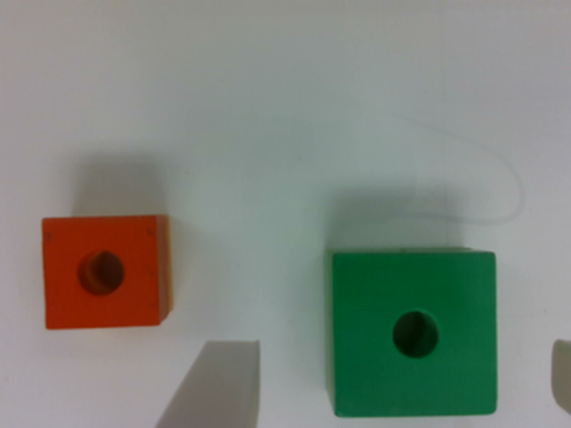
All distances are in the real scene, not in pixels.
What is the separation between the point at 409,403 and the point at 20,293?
14.7cm

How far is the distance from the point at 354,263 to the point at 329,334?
0.03 m

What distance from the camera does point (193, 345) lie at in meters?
0.21

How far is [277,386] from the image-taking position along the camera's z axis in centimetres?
21.1

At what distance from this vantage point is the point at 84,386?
0.21 m

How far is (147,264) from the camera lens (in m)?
0.18

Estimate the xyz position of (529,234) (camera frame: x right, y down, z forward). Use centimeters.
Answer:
(9.4, 0.8, 21.4)

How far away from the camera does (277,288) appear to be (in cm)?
21.1

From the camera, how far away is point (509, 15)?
0.704 ft

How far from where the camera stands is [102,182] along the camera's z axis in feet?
0.69

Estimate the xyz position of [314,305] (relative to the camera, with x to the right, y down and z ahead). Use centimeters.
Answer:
(1.1, 3.6, 21.2)

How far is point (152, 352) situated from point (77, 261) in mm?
50

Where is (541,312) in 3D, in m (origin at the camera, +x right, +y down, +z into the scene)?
(0.099, 0.039, 0.214)

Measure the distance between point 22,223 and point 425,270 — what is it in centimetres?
14.9

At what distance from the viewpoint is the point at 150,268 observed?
0.18m

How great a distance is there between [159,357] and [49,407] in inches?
1.78

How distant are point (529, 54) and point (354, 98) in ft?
0.23

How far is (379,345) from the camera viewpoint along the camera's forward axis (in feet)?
0.60
